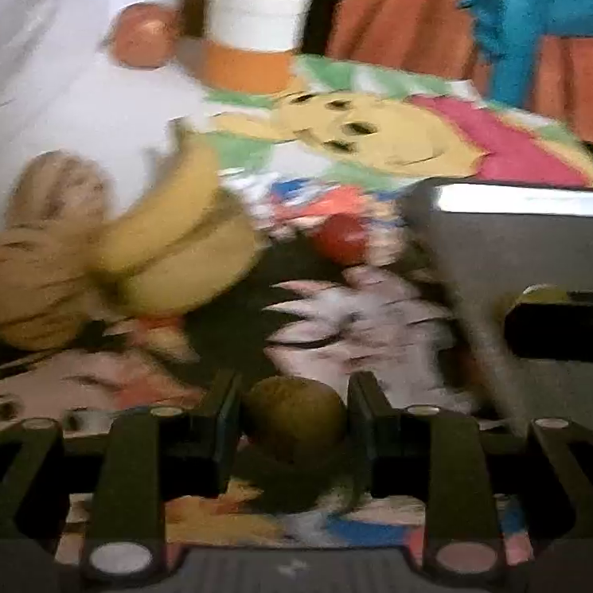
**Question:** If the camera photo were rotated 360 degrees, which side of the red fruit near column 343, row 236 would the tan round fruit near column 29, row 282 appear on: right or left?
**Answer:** left

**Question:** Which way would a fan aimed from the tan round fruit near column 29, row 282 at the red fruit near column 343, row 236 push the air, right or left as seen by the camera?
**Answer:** right

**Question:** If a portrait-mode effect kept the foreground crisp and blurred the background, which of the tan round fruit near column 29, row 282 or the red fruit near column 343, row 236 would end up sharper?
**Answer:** the tan round fruit

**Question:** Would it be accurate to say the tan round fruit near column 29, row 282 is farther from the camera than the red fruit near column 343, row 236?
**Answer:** no

